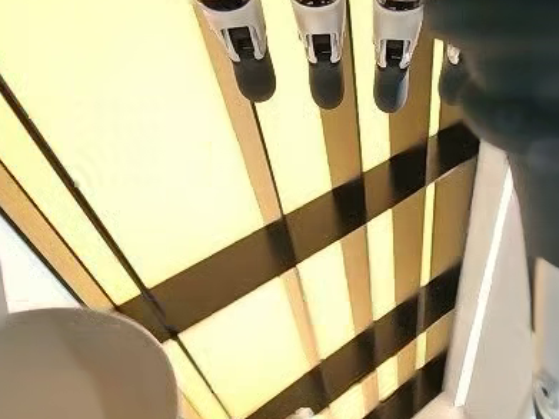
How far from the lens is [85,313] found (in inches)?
13.52

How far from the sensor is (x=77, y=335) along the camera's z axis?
33.9cm

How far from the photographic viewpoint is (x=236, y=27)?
141mm

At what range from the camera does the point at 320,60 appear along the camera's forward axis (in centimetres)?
17.0

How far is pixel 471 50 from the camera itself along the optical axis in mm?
61

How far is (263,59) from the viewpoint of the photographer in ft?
0.521

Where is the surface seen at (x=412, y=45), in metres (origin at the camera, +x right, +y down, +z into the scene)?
(0.049, -0.061, 0.158)

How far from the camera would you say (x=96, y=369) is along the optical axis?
0.331m

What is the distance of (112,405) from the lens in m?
0.320

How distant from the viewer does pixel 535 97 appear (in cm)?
5.7

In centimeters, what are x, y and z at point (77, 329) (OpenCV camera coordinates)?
(-13.4, 8.1, 34.0)

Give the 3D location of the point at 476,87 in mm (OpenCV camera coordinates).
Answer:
(30, -19, 65)
